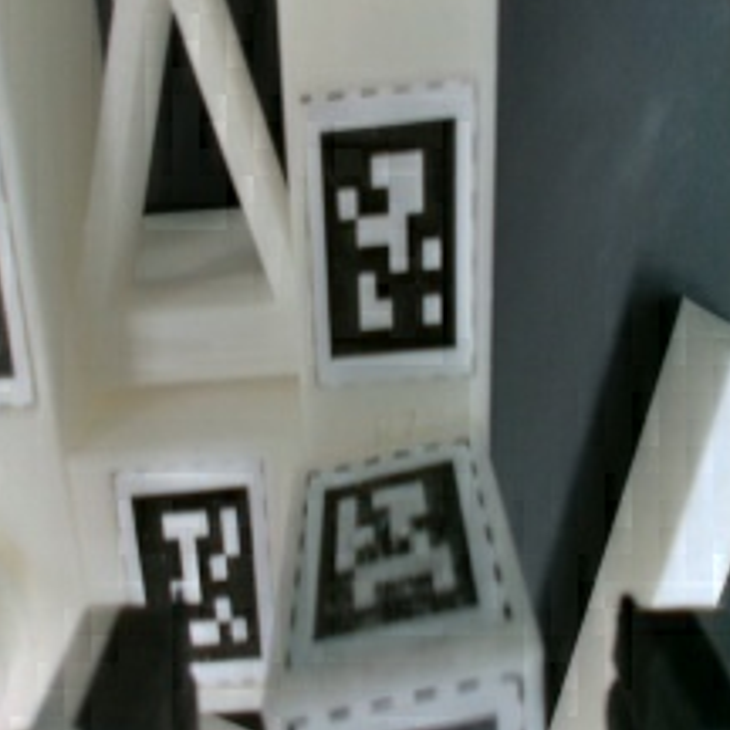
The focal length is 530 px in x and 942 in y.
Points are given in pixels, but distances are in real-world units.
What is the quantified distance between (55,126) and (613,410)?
0.584 feet

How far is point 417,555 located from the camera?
7.2cm

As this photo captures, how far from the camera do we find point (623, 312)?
185mm

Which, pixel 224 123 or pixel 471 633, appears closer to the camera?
pixel 471 633

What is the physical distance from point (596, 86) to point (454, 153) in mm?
113

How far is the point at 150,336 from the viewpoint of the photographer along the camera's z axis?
95mm

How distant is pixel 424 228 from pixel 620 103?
0.120 meters

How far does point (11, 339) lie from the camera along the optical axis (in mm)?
86

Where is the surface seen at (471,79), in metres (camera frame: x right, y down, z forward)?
(0.015, -0.023, 0.077)

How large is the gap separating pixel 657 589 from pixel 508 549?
130 mm

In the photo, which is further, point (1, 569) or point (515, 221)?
point (515, 221)

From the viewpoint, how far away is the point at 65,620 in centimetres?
9.8

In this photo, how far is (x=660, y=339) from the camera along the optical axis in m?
0.187

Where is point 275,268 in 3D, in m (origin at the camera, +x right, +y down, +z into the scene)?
(-0.015, -0.009, 0.091)

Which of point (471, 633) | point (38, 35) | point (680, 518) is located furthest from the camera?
point (680, 518)

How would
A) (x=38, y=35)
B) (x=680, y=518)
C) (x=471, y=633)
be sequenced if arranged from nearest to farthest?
(x=471, y=633) → (x=38, y=35) → (x=680, y=518)

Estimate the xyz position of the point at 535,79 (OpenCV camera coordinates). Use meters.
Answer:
(0.054, -0.051, 0.169)

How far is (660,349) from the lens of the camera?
18.8cm

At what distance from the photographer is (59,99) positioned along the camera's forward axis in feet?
0.289

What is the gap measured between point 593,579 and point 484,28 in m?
0.167

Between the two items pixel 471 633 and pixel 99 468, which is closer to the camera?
pixel 471 633

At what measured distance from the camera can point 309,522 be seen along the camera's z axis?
0.264 ft

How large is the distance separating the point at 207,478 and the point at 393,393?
1.30 inches
